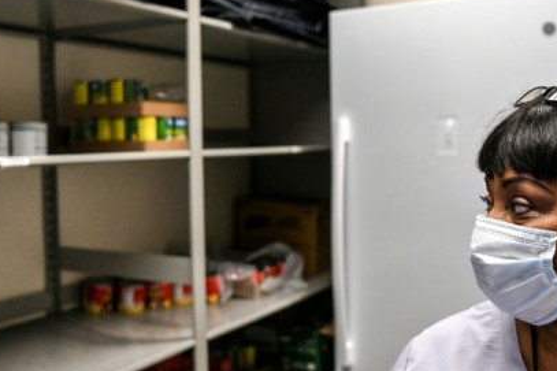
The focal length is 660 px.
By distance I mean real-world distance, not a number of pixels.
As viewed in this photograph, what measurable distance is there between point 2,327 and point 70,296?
0.87 feet

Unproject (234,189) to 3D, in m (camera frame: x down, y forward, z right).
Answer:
(0.02, 3.11, -0.21)

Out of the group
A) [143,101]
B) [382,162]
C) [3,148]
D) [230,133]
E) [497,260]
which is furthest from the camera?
[230,133]

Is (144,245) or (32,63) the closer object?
(32,63)

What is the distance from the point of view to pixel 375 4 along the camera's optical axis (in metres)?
2.97

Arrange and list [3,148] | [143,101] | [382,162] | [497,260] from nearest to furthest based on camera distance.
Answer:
[497,260], [3,148], [143,101], [382,162]

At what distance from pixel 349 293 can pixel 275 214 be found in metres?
0.68

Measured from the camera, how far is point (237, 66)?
3133 mm

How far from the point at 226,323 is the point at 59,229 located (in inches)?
25.3

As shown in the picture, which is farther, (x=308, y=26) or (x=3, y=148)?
(x=308, y=26)

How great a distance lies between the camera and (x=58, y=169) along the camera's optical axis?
7.25ft

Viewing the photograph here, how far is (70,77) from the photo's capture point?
228 cm

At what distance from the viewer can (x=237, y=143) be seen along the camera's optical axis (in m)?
3.11

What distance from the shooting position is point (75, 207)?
2282 millimetres

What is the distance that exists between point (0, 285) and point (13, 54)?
0.72m

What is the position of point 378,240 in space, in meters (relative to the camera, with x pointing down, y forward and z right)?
(0.19, 2.30, 0.35)

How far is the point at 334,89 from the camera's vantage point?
92.9 inches

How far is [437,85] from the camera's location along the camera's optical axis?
7.07ft

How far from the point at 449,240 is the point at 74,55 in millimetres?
1427

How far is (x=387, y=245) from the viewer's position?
2.27m

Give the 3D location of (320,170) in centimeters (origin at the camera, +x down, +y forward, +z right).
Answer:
(-7, 307, 20)

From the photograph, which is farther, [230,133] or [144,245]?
[230,133]

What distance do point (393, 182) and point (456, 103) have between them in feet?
1.13
